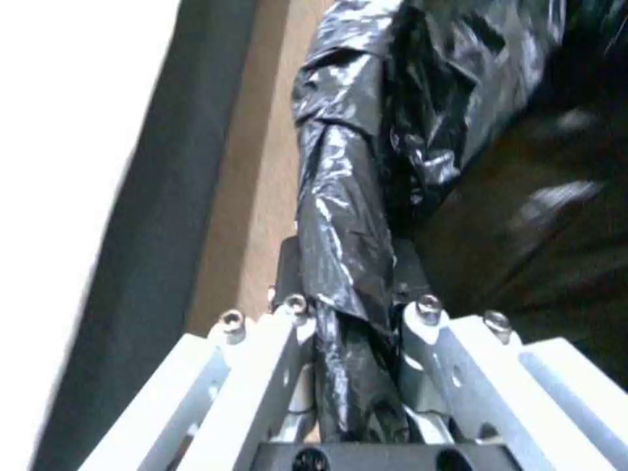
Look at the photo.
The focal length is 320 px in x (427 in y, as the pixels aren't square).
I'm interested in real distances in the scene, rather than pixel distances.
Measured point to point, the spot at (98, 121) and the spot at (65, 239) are 6 cm apart.
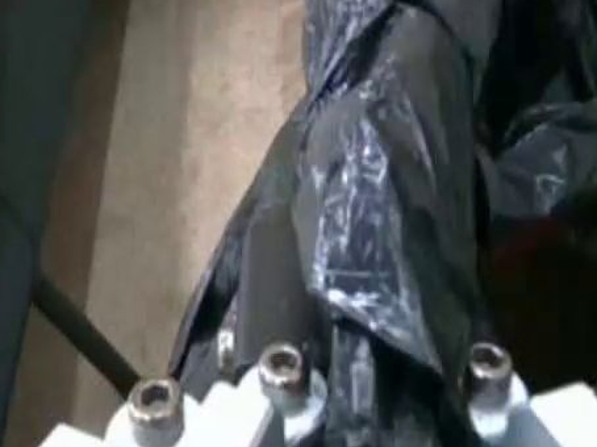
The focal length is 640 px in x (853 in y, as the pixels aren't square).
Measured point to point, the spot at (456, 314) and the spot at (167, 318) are 67 cm apart.
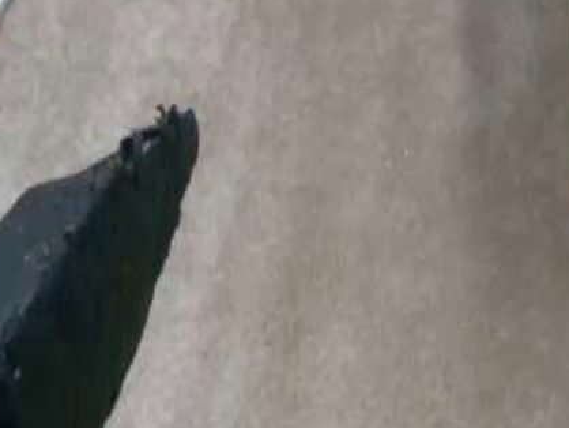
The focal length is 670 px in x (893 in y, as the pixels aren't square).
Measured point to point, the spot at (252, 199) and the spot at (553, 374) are 25 cm apart.
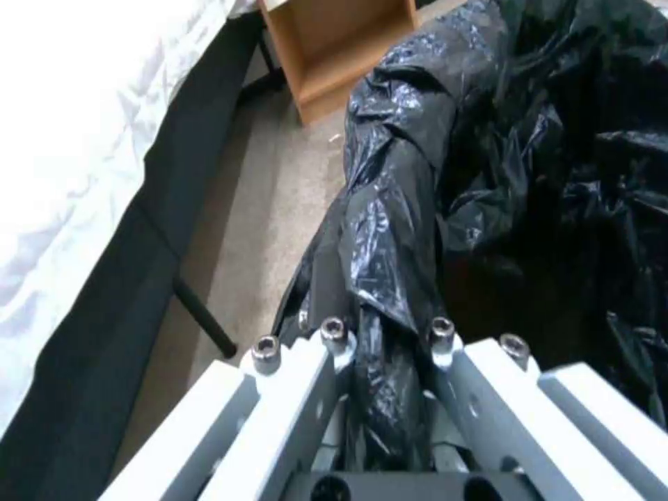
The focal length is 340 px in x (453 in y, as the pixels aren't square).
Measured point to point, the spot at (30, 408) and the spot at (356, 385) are 36 cm apart.
